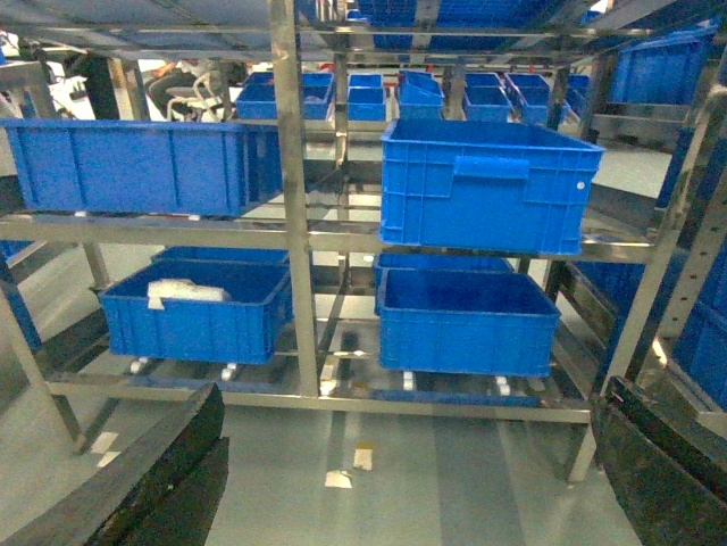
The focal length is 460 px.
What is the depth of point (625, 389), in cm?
9.2
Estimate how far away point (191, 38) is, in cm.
102.7
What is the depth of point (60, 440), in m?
1.241
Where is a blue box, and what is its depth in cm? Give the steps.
Location: (458, 182)
Edge pixels: (383, 179), (589, 192)
Apparent size = sqrt((589 - 383)^2 + (192 - 179)^2) = 206 px
Real size ≈ 30.3 cm
Distance = focal length * real size / apparent size = 460 * 30.3 / 206 = 67.7 cm
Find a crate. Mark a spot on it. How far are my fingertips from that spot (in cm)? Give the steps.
Where the fingertips would meet: at (413, 389), depth ≈ 10.0 cm
Crate: at (448, 321), depth ≈ 106.0 cm
Forward = object depth - fingertip depth = 106.0 - 10.0 = 96.0 cm
Right of the fingertips ≈ 16.3 cm
Down from the fingertips ≈ 6.0 cm
Straight-line distance = sqrt(forward^2 + right^2 + down^2) = sqrt(96.0^2 + 16.3^2 + 6.0^2) = 97.6 cm
